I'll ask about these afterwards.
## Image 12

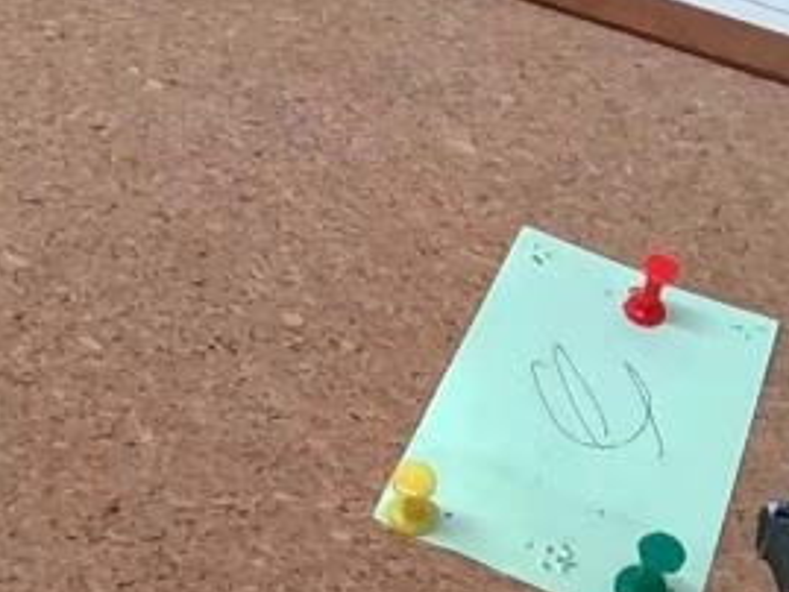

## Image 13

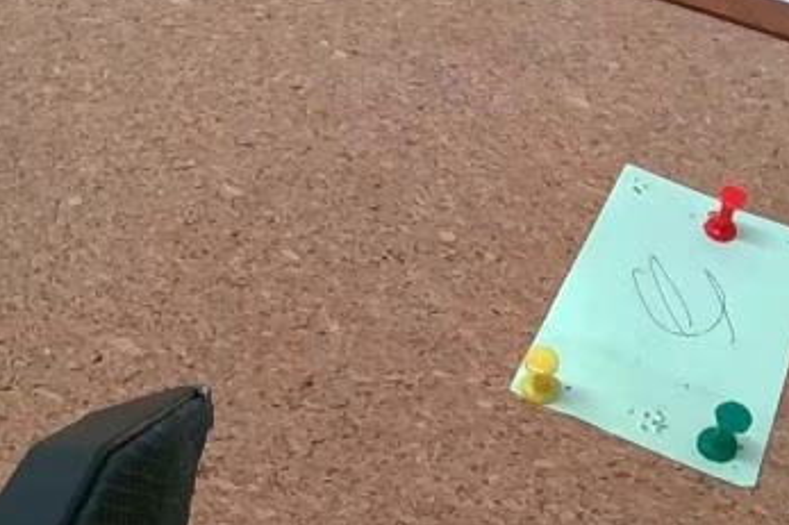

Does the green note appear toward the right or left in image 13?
right
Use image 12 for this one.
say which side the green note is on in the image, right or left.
right
